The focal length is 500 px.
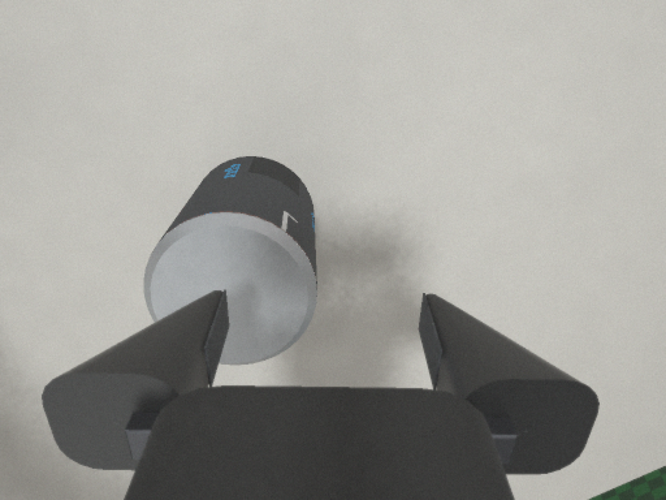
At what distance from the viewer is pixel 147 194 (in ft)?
0.999

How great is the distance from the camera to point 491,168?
0.308 meters

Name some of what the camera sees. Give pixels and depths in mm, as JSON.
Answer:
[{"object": "can", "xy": [242, 255], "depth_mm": 204}]

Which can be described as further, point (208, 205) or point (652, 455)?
point (652, 455)

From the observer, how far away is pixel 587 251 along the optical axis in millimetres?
334

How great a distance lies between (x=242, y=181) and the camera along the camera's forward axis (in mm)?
243

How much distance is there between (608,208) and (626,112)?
6.1 centimetres

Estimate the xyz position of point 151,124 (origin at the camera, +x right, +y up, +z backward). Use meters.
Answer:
(-0.105, 0.072, -0.288)

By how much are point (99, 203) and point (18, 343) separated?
0.400 feet

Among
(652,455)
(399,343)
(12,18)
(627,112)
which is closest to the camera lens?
(12,18)

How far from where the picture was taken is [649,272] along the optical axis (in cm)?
34.3

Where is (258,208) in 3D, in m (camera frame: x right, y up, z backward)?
(-0.032, 0.017, -0.212)

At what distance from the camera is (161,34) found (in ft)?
0.885

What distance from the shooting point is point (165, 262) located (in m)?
0.204

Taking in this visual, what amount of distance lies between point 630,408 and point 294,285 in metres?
0.326

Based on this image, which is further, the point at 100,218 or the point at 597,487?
the point at 597,487

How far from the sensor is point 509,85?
11.38 inches

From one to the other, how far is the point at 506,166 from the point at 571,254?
81 mm
